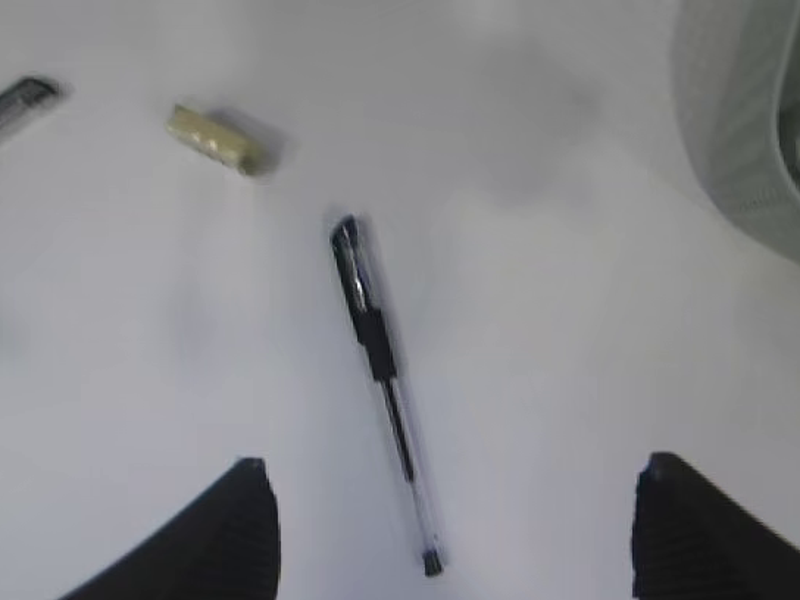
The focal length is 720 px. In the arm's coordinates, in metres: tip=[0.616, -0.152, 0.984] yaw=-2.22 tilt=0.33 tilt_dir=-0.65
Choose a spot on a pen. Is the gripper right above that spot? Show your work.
Pen: at (366, 316)
Where the gripper would land: (445, 342)
Error right in the image ≈ -0.034 m
Error up in the image ≈ 0.012 m
Image right, in the arm's axes = (cos(yaw), sin(yaw)) = (cos(-2.22), sin(-2.22)) = (-0.605, -0.797)
Image up, in the arm's axes = (-sin(yaw), cos(yaw)) = (0.797, -0.605)
Move = error right × image right + error up × image up = -0.034 × (-0.605, -0.797) + 0.012 × (0.797, -0.605) = (0.030, 0.020) m
New position = tip + move = (0.616, -0.152) + (0.030, 0.020) = (0.646, -0.132) m
Length of the move = √(0.030² + 0.020²) = 0.036 m
Lined up (within 0.02 m)? 0.036 ≥ 0.02, so no
